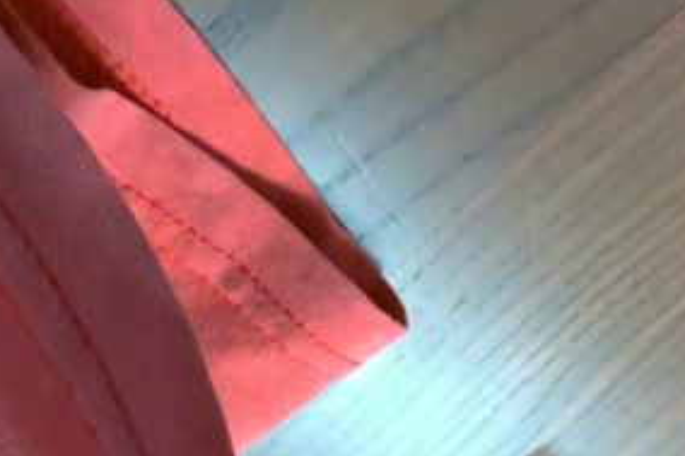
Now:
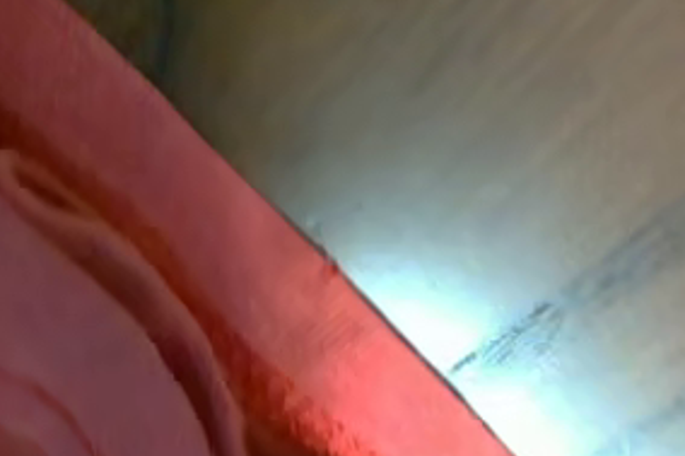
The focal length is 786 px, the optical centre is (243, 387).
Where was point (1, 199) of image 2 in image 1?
out of view
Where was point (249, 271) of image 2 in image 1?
out of view
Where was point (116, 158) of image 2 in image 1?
out of view
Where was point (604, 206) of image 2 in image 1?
out of view
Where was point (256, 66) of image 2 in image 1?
out of view
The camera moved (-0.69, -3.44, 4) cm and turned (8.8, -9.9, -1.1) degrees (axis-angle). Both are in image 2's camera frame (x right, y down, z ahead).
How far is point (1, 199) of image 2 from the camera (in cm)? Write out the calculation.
Match in image 1: out of view, so can't triangulate
Depth by eye ≈ 7.0 cm
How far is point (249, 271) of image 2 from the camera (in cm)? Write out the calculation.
Match in image 1: out of view, so can't triangulate
Depth by eye ≈ 7.8 cm
